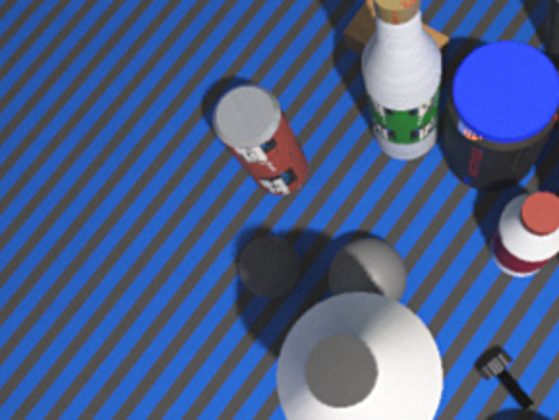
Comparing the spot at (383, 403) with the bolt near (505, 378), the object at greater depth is the bolt near (505, 378).
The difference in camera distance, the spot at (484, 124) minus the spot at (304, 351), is 148 millimeters.
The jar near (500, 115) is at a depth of 469 millimeters.
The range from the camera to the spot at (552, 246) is 475 millimeters.
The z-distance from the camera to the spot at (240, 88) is 517 millimeters.
